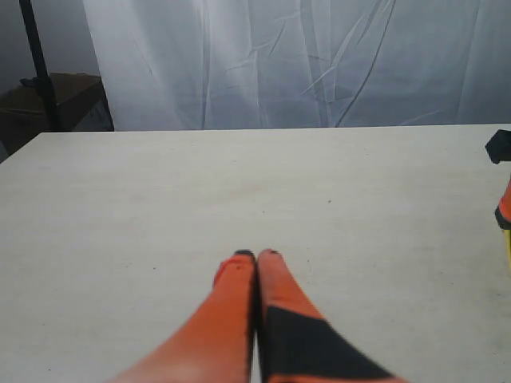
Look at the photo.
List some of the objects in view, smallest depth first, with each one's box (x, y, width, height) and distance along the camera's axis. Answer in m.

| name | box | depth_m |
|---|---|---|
| translucent plastic sheet | [84, 0, 427, 130] | 0.776 |
| black metal pole | [19, 0, 44, 132] | 0.778 |
| brown cardboard box | [0, 73, 109, 82] | 0.837 |

